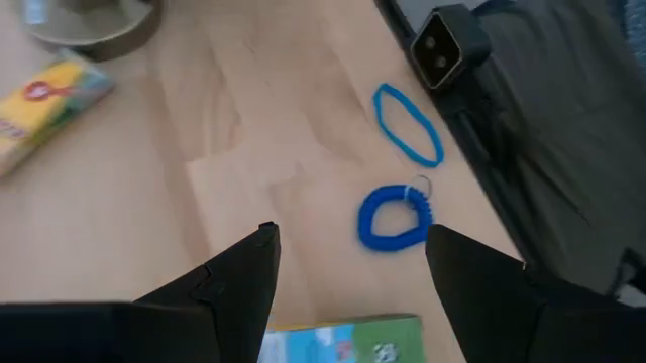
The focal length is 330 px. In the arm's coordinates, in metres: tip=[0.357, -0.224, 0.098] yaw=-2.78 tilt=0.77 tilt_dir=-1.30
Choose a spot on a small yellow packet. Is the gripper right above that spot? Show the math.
Small yellow packet: at (43, 105)
Where the gripper would land: (327, 282)
Error right in the picture ≈ -0.182 m
Error up in the picture ≈ 0.101 m
Picture right, in the arm's axes = (cos(yaw), sin(yaw)) = (cos(-2.78), sin(-2.78)) = (-0.935, -0.354)
Picture up, in the arm's axes = (-sin(yaw), cos(yaw)) = (0.354, -0.935)
Move = error right × picture right + error up × picture up = -0.182 × (-0.935, -0.354) + 0.101 × (0.354, -0.935) = (0.206, -0.030) m
Target = tip + move = (0.357, -0.224) + (0.206, -0.030) = (0.563, -0.254) m
Distance to move = √(0.206² + (-0.030)²) = 0.208 m
Lined up (within 0.02 m)? 0.208 ≥ 0.02, so no
